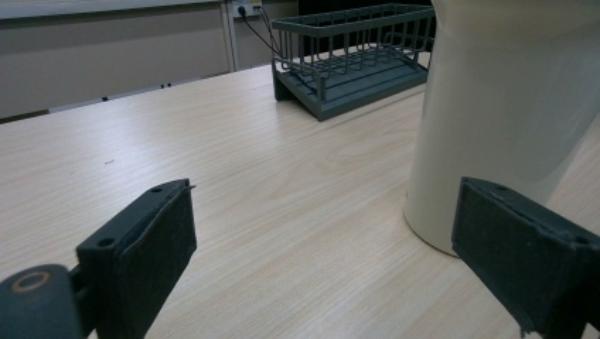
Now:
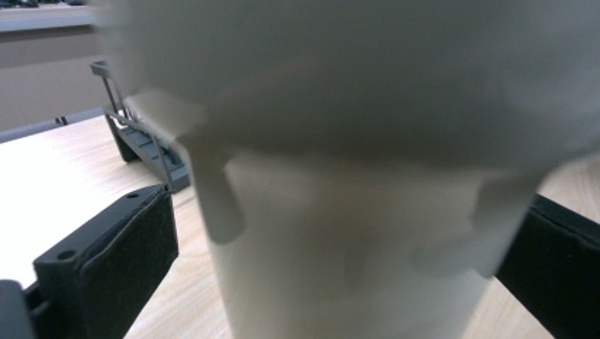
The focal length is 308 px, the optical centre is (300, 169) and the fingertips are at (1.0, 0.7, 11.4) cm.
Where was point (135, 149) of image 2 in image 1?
[291, 88]
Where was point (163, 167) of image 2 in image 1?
[316, 100]
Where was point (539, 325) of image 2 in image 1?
out of view
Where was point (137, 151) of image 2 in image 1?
[293, 90]
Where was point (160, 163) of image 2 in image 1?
[316, 97]
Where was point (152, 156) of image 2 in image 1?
[306, 92]
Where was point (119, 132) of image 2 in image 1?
[279, 75]
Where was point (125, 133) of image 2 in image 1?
[285, 76]
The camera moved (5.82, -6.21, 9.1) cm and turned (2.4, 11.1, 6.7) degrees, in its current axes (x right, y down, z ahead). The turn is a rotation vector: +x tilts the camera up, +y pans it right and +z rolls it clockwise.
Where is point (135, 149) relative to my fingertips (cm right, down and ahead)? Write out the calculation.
In image 1: (291, 88)
Lens distortion: small
With the camera's turn undone = (291, 88) rotated by (-2.4, -11.1, -6.7) degrees = (222, 105)
Parallax in x = 222 - 135 = 87 px
Pixels from centre = 222 - 300 = -78 px
Depth = (focal length × move right - pixels from centre × move ahead) / parallax = (308 × 5.82 - (-78) × 9.1) / 87 = (1792.56 - (-709.8)) / 87 = 2502.36 / 87 = 28.8 cm
Right of the camera = (x - centre x) × depth / focal length = (135 - 300) × 28.8 / 308 = -15.4 cm
Down from the camera = (y - centre y) × depth / focal length = (149 - 169) × 28.8 / 308 = -1.9 cm
From the fingertips = (right, down, depth) - fingertips = (-15.4, -1.9, 28.8) - (1.0, 0.7, 11.4) = (-16.4, -2.6, 17.4) cm
Between the fingers? no
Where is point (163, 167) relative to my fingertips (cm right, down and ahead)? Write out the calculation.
In image 1: (316, 100)
Lens distortion: small
With the camera's turn undone = (316, 100) rotated by (-2.4, -11.1, -6.7) degrees = (249, 115)
Parallax in x = 249 - 163 = 86 px
Pixels from centre = 249 - 300 = -51 px
Depth = (focal length × move right - pixels from centre × move ahead) / parallax = (308 × 5.82 - (-51) × 9.1) / 86 = (1792.56 - (-464.1)) / 86 = 2256.66 / 86 = 26.2 cm
Right of the camera = (x - centre x) × depth / focal length = (163 - 300) × 26.2 / 308 = -11.7 cm
Down from the camera = (y - centre y) × depth / focal length = (167 - 169) × 26.2 / 308 = -0.2 cm
From the fingertips = (right, down, depth) - fingertips = (-11.7, -0.2, 26.2) - (1.0, 0.7, 11.4) = (-12.7, -0.9, 14.8) cm
Between the fingers? no
